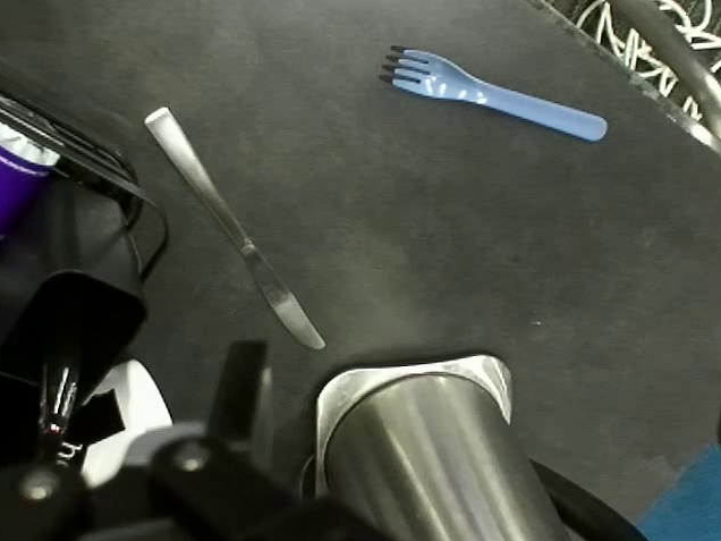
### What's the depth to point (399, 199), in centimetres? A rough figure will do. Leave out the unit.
59

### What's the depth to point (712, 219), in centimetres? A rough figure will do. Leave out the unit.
66

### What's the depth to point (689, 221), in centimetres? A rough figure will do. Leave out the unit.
66

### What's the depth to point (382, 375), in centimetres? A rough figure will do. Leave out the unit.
64

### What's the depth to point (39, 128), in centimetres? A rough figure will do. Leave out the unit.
44

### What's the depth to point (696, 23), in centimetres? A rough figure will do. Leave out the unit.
150

